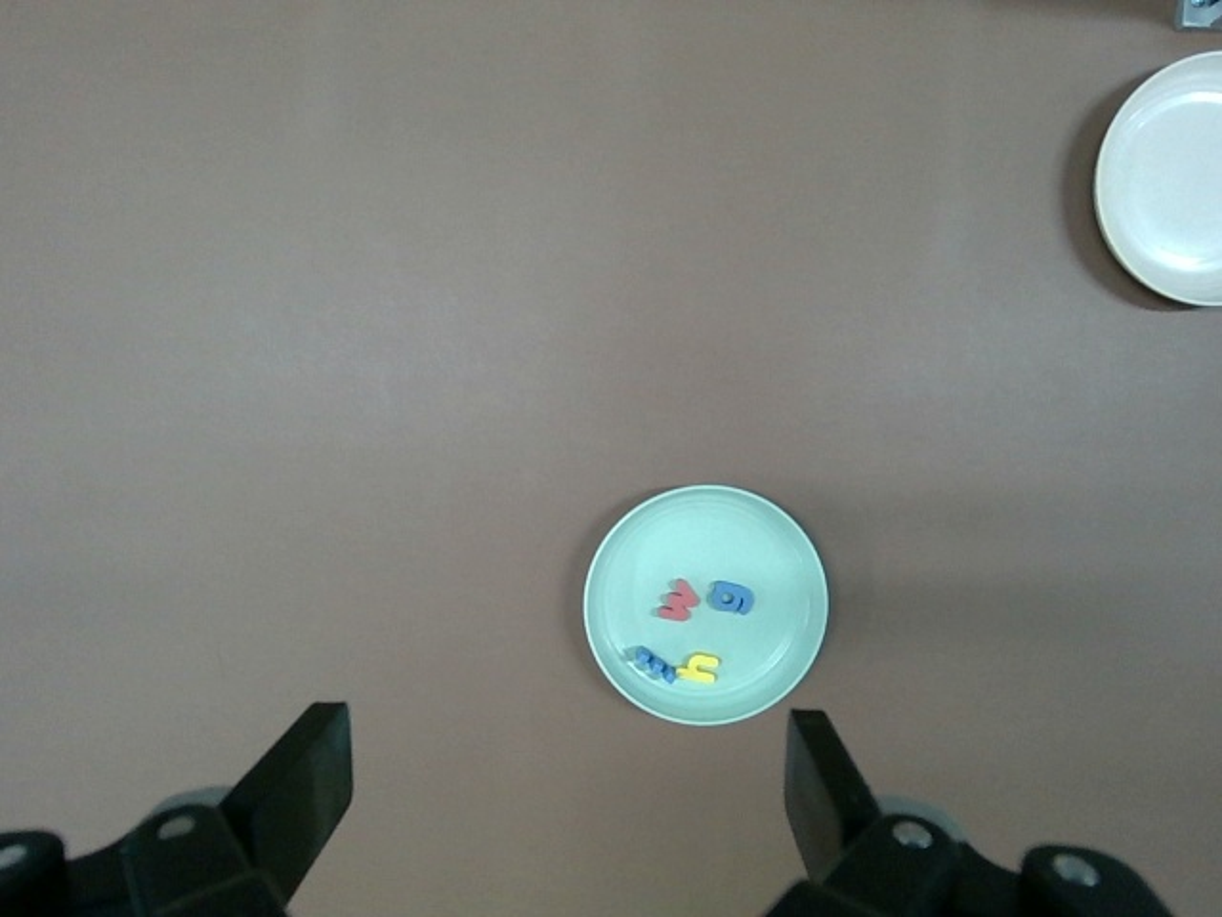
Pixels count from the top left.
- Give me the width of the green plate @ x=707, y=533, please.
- 19.8 cm
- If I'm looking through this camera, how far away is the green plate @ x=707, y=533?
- 61.7 cm
